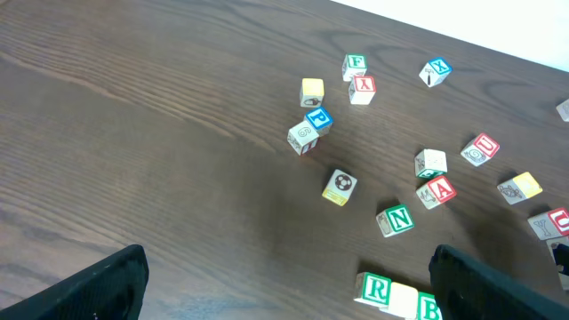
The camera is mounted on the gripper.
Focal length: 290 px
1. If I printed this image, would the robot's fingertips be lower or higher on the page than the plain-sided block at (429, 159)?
The robot's fingertips are lower in the image.
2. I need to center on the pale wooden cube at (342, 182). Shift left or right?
Right for the pale wooden cube at (342, 182).
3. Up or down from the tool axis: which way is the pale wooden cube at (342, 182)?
In the tool frame, pointing straight at the pale wooden cube at (342, 182) requires the gripper to move down.
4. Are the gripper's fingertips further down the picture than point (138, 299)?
No.
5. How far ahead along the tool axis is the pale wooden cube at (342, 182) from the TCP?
23.7 centimeters forward.
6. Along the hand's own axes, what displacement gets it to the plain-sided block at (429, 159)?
It's 19.0 centimeters to the right, 9.5 centimeters down and 27.4 centimeters forward in the gripper's frame.
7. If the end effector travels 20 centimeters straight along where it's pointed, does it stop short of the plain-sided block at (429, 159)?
Yes.
